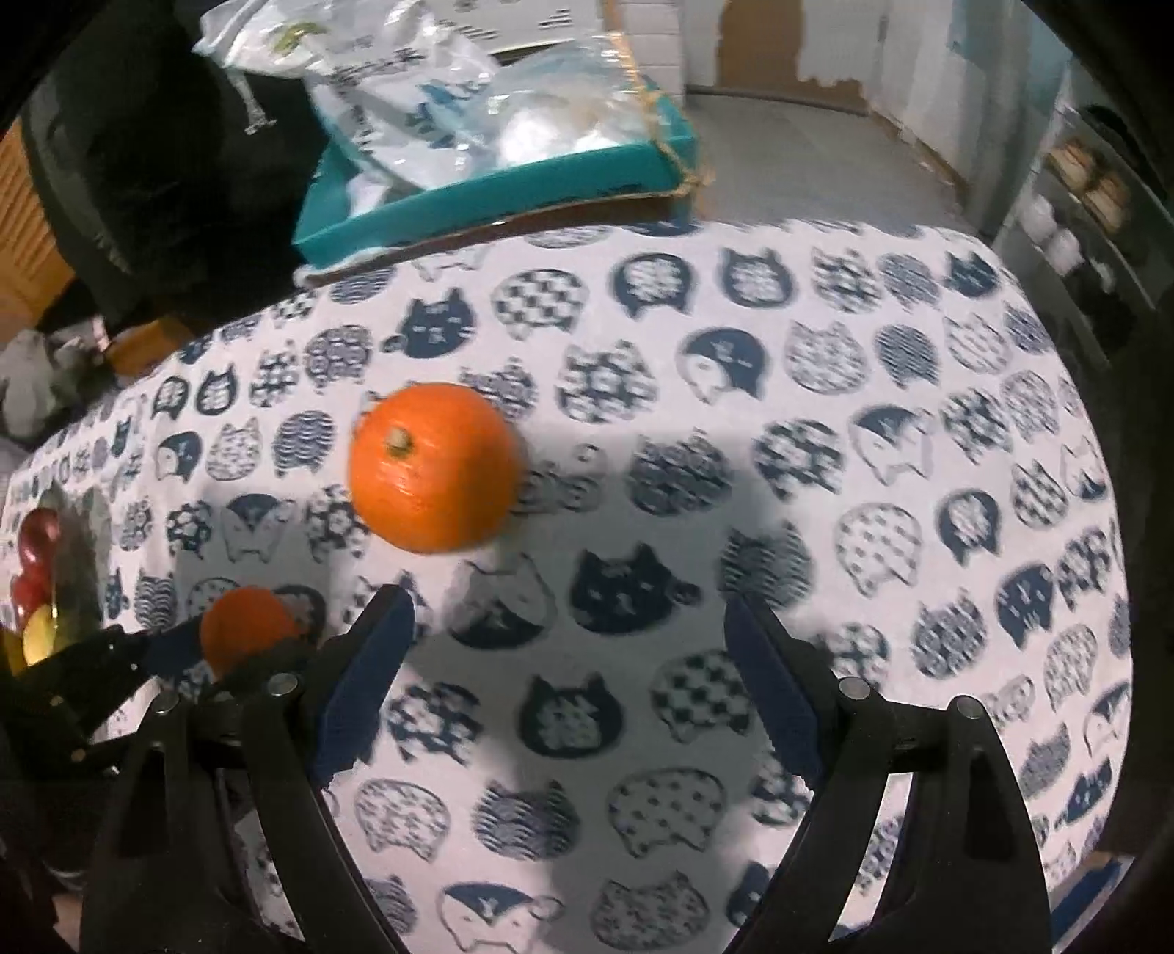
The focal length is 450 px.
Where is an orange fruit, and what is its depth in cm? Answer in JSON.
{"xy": [434, 478], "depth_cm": 13.6}
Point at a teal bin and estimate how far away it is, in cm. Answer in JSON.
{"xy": [328, 236], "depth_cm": 29.7}
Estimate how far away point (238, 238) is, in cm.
43.1
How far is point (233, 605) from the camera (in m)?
0.136
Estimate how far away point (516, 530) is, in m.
0.176
